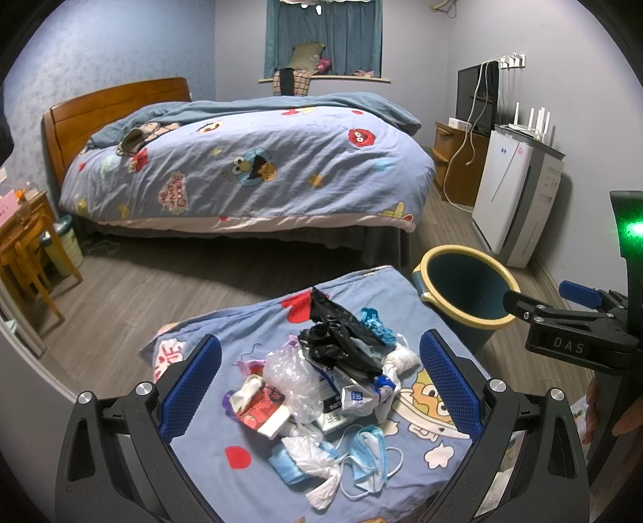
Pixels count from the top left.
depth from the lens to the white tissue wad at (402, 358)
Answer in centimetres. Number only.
33.4
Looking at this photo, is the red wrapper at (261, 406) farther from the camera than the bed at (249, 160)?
No
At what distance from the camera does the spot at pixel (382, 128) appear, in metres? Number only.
0.632
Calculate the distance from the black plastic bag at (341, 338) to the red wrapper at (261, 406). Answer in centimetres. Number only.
13.5
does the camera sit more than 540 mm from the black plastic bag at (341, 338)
No
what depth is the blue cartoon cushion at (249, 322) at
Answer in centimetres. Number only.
41.2
